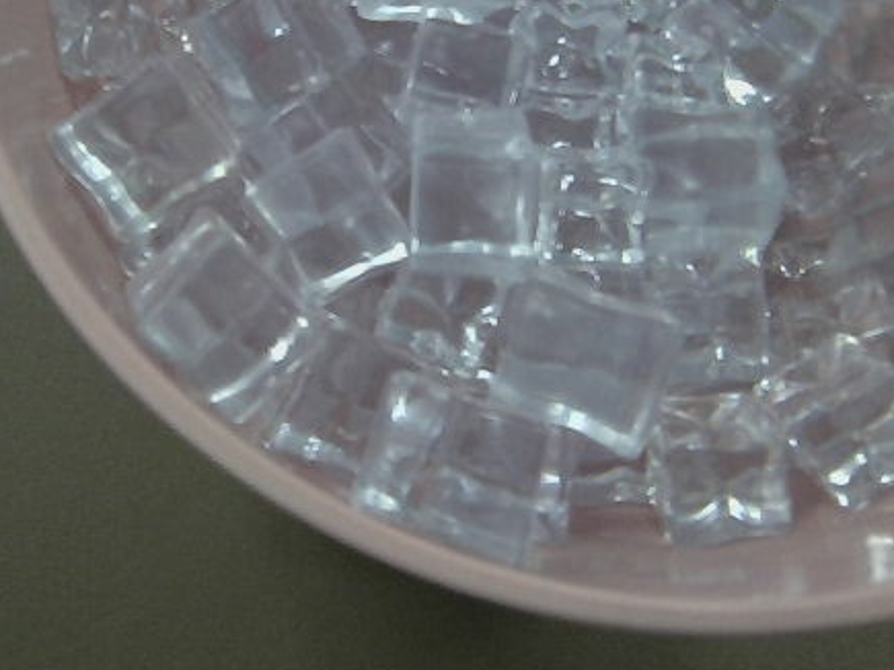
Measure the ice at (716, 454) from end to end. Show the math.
Physical span: about 2.2 cm
Endpoints: (712, 396), (724, 541)
Span in pixels = sqrt((724 - 712)^2 + (541 - 396)^2) = 145 px
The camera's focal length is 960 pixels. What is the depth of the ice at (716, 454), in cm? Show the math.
Depth = focal length * physical span / span in pixels = 960 * 2.2 / 145 = 14.6 cm
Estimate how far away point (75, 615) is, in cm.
18.8
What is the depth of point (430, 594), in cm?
19.3
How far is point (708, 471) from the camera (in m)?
0.150
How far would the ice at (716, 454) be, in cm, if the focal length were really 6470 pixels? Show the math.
Depth = focal length * physical span / span in pixels = 6470 * 2.2 / 145 = 98.2 cm
